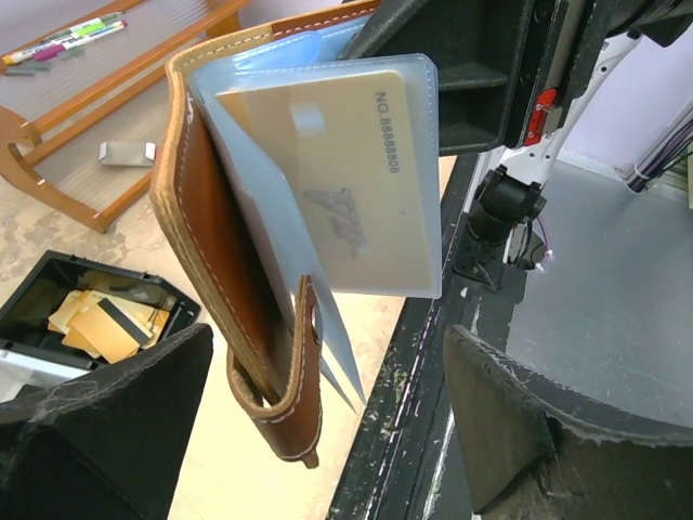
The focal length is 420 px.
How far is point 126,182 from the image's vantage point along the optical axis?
0.65m

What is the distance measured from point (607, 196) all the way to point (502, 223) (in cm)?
30.4

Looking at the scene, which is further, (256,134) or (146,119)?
(146,119)

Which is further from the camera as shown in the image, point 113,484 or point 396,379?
point 396,379

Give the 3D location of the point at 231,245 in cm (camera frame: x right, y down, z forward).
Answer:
(-2.5, -0.4, 8.9)

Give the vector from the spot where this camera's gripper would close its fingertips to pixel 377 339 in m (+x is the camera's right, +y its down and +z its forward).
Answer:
(0.042, 0.076, 0.416)

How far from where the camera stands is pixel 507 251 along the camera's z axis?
2.181 feet

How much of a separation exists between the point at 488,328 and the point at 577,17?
1.665ft

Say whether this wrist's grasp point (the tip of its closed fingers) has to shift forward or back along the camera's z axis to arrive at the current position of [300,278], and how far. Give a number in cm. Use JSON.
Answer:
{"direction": "back", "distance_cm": 4.6}

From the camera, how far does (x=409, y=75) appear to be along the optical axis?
9.7cm

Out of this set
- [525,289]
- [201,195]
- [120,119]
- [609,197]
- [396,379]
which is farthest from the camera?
[609,197]

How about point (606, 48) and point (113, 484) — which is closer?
point (113, 484)

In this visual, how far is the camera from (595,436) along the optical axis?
5.9 centimetres

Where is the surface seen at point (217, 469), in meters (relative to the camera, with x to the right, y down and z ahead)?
(-0.146, 0.223, 0.452)

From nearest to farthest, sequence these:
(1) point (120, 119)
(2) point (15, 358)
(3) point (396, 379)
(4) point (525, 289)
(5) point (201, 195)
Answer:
(5) point (201, 195) → (2) point (15, 358) → (3) point (396, 379) → (4) point (525, 289) → (1) point (120, 119)

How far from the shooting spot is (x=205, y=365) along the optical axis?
0.465 ft

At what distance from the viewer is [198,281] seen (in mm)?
76

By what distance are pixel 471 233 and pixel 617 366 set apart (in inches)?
10.91

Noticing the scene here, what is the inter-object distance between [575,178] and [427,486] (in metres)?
0.62

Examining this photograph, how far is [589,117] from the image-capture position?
2.516 feet

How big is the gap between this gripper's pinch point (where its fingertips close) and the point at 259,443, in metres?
0.38

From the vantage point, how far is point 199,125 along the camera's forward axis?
92 mm

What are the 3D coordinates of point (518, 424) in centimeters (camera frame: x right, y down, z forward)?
(3.4, 3.3, 8.5)

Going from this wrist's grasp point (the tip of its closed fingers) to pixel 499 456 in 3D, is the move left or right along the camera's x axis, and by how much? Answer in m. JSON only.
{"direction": "right", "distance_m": 0.042}

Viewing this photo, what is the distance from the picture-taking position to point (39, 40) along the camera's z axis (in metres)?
0.57

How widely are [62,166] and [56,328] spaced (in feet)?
0.94

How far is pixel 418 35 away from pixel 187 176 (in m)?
0.09
